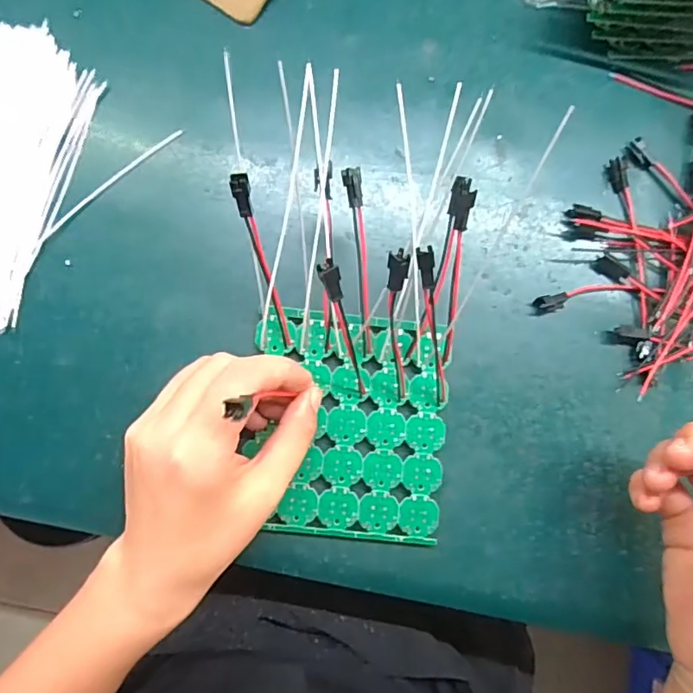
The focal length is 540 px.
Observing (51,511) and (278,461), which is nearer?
(278,461)

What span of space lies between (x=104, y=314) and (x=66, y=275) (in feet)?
0.10

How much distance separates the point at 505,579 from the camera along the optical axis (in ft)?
0.98

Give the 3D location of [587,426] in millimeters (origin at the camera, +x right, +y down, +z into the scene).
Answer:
(138, 46, 311)

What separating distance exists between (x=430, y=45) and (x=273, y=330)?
196 mm

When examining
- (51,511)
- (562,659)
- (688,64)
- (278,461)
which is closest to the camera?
(278,461)

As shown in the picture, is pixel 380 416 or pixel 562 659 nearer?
pixel 380 416

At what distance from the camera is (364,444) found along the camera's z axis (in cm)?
29.9

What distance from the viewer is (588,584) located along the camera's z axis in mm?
305

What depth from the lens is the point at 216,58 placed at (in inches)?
12.49

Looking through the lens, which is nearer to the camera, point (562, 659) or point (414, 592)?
point (414, 592)

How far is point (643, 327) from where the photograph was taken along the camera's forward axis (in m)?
0.31

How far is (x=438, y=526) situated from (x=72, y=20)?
0.36 metres

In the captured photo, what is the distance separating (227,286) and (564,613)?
26.3 cm

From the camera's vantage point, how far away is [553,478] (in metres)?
0.31

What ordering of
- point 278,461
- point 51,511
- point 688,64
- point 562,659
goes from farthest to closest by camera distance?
1. point 562,659
2. point 688,64
3. point 51,511
4. point 278,461

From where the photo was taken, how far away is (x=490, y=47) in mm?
328

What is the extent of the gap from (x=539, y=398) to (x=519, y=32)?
22.3cm

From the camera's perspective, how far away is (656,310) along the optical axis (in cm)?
31.0

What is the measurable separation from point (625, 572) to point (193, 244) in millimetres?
306

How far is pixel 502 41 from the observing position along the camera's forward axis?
329 millimetres

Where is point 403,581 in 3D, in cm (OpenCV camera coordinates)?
(3.1, 12.9, 29.5)

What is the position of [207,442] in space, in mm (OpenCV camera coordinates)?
(-57, 40, 222)
